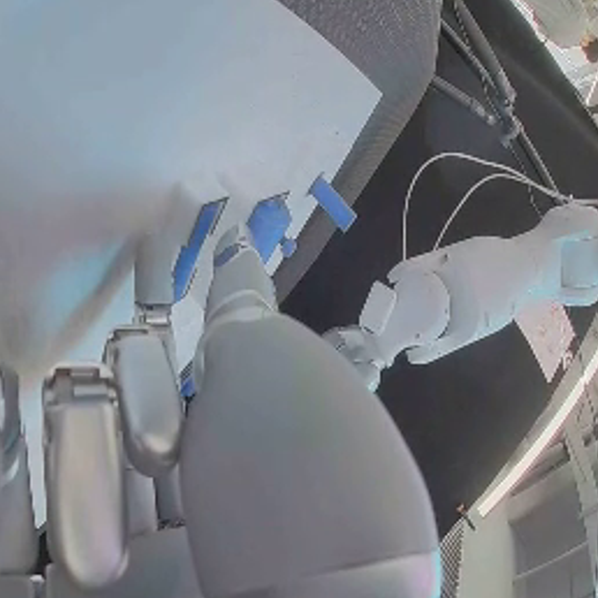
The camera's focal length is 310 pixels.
Q: Along the viewing direction, how far away is pixel (209, 128)?
A: 11.3 centimetres
Q: So how far is pixel (84, 246) from pixel (399, 79)?
A: 38.8 centimetres
Q: Determine whether pixel (399, 79) or pixel (61, 256) is closer to the camera.
A: pixel (61, 256)
